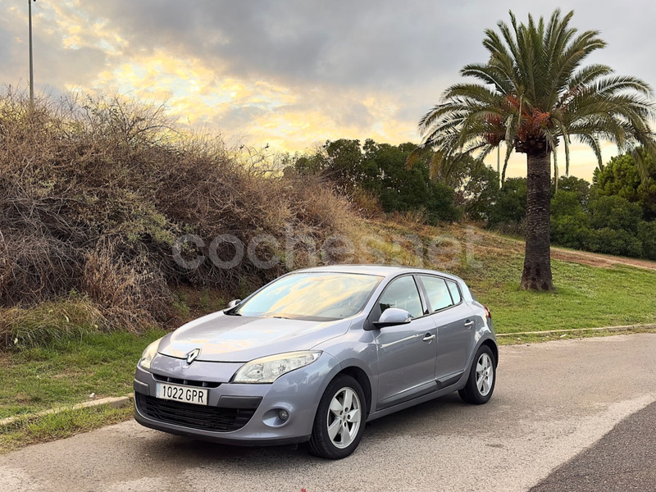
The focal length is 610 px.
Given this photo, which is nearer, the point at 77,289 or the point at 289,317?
the point at 289,317

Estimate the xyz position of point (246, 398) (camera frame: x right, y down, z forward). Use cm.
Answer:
(-60, 112, 452)

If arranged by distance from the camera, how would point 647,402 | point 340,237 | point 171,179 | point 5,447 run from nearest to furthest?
1. point 5,447
2. point 647,402
3. point 171,179
4. point 340,237

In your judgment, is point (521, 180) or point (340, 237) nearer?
point (340, 237)

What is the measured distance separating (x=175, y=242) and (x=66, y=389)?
5.76m

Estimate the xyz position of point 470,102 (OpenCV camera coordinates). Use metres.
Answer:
(4.76, -4.82, 20.52)

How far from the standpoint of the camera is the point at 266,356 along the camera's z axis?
15.5 feet

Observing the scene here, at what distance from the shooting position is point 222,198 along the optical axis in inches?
529

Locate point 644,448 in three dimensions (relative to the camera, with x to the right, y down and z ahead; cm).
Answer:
(273, 175, 529)

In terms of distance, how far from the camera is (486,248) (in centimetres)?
2980

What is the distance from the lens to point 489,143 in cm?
2050

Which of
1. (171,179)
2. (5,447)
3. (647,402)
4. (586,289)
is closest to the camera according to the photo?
(5,447)

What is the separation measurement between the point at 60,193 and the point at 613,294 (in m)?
20.6

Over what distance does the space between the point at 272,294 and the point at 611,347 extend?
890 centimetres

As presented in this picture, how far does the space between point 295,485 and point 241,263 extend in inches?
395

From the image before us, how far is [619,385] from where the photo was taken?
8.17 metres

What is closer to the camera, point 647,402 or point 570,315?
point 647,402

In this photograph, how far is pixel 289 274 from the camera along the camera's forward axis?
682 centimetres

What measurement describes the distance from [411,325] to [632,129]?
16.7m

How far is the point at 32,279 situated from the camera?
1024 centimetres

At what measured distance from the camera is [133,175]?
474 inches

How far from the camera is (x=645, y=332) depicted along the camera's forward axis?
15.5 m

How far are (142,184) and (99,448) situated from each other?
7596 mm
